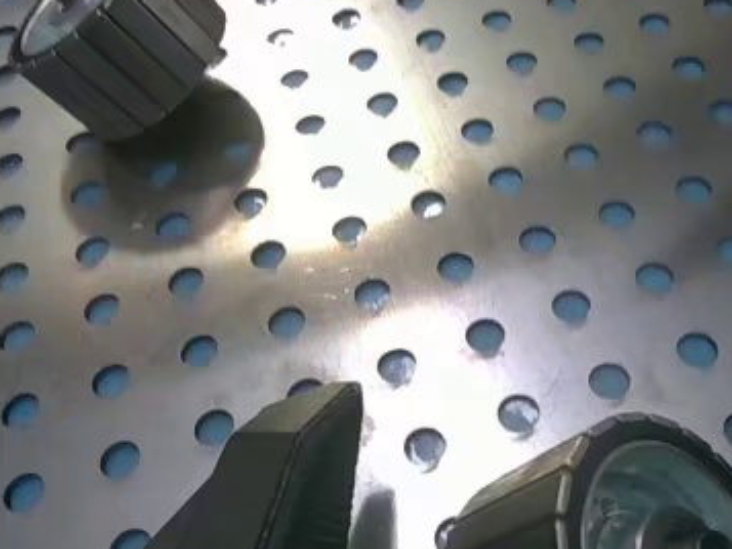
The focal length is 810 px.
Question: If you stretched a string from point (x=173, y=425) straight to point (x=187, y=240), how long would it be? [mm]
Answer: 37mm

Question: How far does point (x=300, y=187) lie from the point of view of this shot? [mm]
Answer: 151mm

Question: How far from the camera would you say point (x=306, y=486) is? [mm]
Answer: 80mm

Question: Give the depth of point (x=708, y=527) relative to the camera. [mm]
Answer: 75mm

